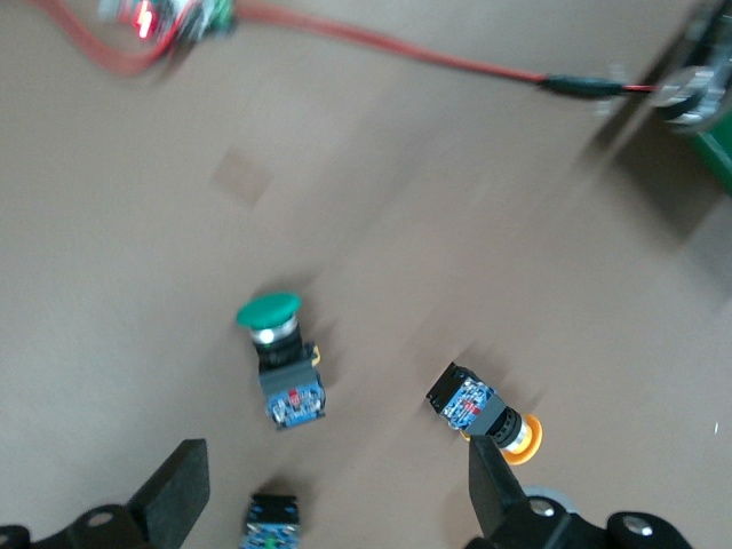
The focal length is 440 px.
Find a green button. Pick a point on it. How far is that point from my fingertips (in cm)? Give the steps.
Where the fingertips would meet: at (341, 447), depth ≈ 16.4 cm
Green button: at (268, 311), depth ≈ 25.9 cm
Ahead = object depth - fingertip depth = 25.9 - 16.4 = 9.5 cm
Right of the fingertips ≈ -4.9 cm
Down from the fingertips ≈ -4.3 cm
Straight-line distance = sqrt(ahead^2 + right^2 + down^2) = sqrt(9.5^2 + (-4.9)^2 + (-4.3)^2) = 11.5 cm
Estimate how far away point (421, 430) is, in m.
0.324
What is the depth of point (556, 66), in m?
0.289
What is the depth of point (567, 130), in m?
0.300
